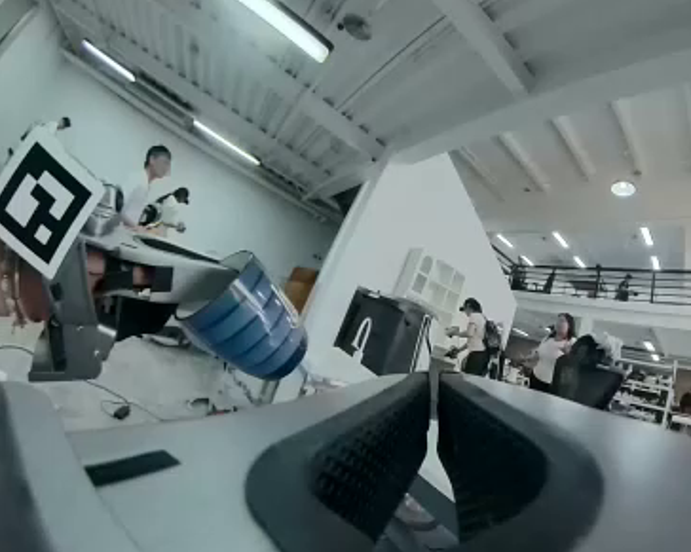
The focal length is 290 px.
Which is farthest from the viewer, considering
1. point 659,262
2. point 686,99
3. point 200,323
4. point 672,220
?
point 659,262

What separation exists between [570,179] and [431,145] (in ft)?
20.714

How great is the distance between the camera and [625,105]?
119.76 inches

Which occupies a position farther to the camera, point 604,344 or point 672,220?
point 672,220

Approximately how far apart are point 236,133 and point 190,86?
1015 mm

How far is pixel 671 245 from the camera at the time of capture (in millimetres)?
3901

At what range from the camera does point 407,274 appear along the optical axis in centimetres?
382.1

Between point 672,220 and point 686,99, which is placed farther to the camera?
point 672,220

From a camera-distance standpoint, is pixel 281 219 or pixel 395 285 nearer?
pixel 395 285

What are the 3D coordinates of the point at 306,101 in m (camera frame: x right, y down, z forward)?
(-0.496, -1.778, 2.716)

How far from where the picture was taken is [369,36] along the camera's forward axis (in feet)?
4.365

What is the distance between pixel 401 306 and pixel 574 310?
548.0 centimetres

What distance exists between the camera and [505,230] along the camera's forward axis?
7.497 meters

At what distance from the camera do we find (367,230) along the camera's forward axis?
2.632m

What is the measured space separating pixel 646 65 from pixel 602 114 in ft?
17.409

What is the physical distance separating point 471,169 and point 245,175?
5.953 m

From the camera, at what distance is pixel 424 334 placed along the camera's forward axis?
2.455 meters

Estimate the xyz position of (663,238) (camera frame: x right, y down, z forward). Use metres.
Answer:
(7.480, -0.608, 4.047)

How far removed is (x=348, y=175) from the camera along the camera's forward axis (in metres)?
3.693

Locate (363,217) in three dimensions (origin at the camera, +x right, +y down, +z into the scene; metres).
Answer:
(0.153, -0.535, 2.604)

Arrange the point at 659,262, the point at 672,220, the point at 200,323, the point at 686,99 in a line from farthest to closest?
the point at 659,262 → the point at 672,220 → the point at 686,99 → the point at 200,323

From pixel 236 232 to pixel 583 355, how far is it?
5144mm

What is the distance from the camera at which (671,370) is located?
11.026 feet
